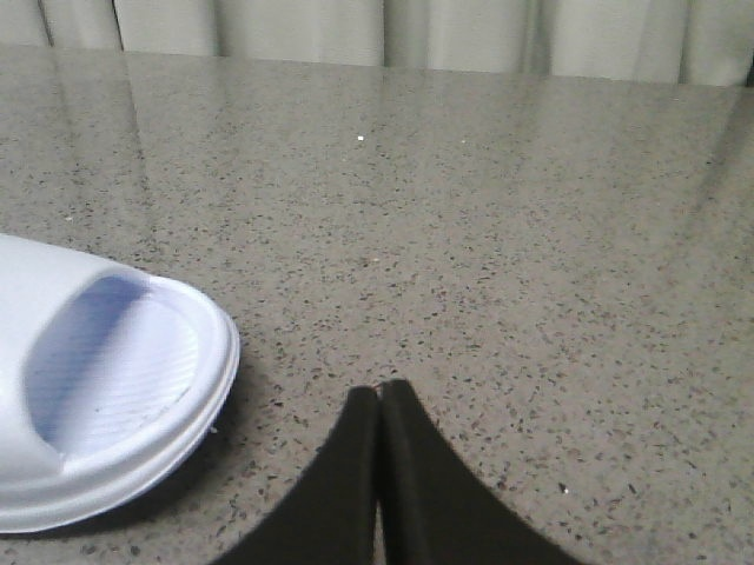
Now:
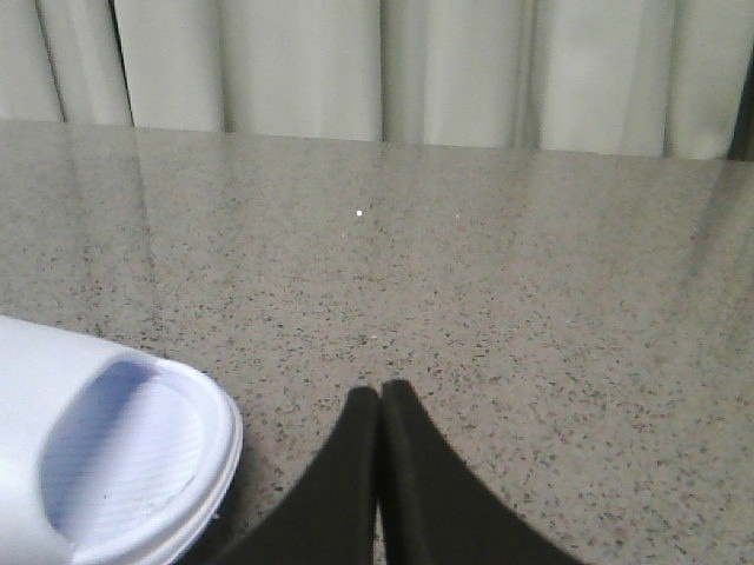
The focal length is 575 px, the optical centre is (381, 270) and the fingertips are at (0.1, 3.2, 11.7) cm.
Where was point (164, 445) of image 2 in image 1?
[158, 361]
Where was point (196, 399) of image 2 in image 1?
[191, 317]
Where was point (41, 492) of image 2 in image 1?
[28, 403]
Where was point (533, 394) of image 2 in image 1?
[540, 315]
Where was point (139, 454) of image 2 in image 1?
[132, 369]
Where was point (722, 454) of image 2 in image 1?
[735, 373]
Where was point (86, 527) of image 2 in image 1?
[77, 439]
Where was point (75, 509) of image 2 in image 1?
[66, 421]
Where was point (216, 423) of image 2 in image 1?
[212, 340]
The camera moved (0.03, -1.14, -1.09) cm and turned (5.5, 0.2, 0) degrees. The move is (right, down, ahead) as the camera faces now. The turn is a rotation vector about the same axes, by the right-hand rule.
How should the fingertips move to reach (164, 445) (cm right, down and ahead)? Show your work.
Match in image 1: (158, 361)
Lens distortion: small
With the camera's turn undone = (158, 361) rotated by (-5.5, -0.2, 0) degrees = (151, 419)
Shift in y = 419 - 445 = -26 px
Pixels from centre = 419 - 270 = 149 px
Depth = (focal length * move down - pixels from centre * move ahead) / shift = (575 * (-1.14) - 149 * (-1.09)) / (-26) = (-655.5 - (-162.41)) / (-26) = -493.09 / (-26) = 19.0 cm
Right of the camera = (x - centre x) * depth / focal length = (164 - 381) * 19.0 / 575 = -7.2 cm
Down from the camera = (y - centre y) * depth / focal length = (445 - 270) * 19.0 / 575 = 5.8 cm
From the fingertips = (right, down, depth) - fingertips = (-7.2, 5.8, 19.0) - (0.1, 3.2, 11.7) = (-7.3, 2.6, 7.3) cm
Is that point where the fingertips would close? no
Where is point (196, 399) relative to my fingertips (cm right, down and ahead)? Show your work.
Match in image 1: (191, 317)
Lens distortion: small
With the camera's turn undone = (191, 317) rotated by (-5.5, -0.2, 0) degrees = (186, 373)
Shift in y = 373 - 399 = -26 px
Pixels from centre = 373 - 270 = 103 px
Depth = (focal length * move down - pixels from centre * move ahead) / shift = (575 * (-1.14) - 103 * (-1.09)) / (-26) = (-655.5 - (-112.27)) / (-26) = -543.23 / (-26) = 20.9 cm
Right of the camera = (x - centre x) * depth / focal length = (196 - 381) * 20.9 / 575 = -6.7 cm
Down from the camera = (y - centre y) * depth / focal length = (399 - 270) * 20.9 / 575 = 4.7 cm
From the fingertips = (right, down, depth) - fingertips = (-6.7, 4.7, 20.9) - (0.1, 3.2, 11.7) = (-6.8, 1.5, 9.2) cm
Is that point where the fingertips would close? no
